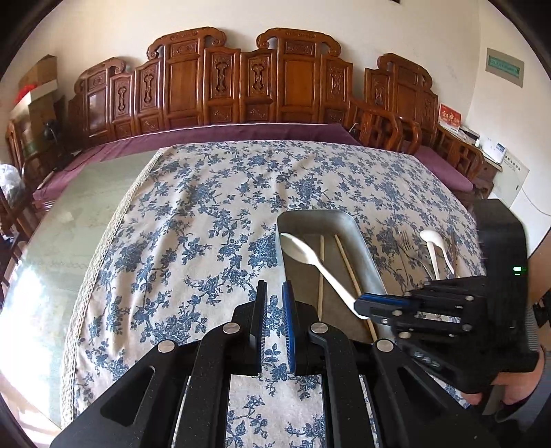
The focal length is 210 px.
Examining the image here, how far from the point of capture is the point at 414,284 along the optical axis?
0.967ft

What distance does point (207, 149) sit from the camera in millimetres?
587

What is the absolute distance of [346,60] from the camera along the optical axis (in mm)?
974

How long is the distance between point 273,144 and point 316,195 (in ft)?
0.949

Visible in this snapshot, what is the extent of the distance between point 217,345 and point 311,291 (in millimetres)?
228

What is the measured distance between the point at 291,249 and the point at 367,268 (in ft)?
0.372

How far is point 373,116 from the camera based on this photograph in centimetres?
87.4

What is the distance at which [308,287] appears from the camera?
288 mm

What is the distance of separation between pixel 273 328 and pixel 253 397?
0.091 m

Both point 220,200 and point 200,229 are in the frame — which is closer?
point 200,229

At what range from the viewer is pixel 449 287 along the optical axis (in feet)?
0.462

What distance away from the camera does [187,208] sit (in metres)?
0.391

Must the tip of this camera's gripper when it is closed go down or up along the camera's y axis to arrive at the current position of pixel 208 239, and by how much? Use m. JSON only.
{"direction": "up", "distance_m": 0.027}

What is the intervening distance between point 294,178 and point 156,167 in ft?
1.256

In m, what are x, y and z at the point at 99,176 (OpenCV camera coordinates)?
(-0.573, -0.190, 0.495)

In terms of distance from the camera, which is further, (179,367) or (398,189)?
(398,189)

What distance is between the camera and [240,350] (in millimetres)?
74

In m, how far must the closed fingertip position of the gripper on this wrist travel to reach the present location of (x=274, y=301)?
0.151

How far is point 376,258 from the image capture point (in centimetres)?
33.1

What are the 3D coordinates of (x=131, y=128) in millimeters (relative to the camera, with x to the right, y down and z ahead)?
(-960, -708, 1046)

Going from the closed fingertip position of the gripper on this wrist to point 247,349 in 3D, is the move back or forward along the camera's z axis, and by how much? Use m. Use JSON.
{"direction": "back", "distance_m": 0.056}

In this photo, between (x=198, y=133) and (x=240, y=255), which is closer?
(x=240, y=255)

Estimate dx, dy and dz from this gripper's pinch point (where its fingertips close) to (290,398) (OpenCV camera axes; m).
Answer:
(0.017, 0.146, 0.052)

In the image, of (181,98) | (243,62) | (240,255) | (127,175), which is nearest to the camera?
(240,255)

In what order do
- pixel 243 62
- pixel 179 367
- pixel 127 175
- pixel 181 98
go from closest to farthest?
pixel 179 367, pixel 127 175, pixel 243 62, pixel 181 98

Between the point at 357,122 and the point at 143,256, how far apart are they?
126.1 cm

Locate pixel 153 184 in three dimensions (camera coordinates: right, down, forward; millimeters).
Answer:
(-301, -125, 452)
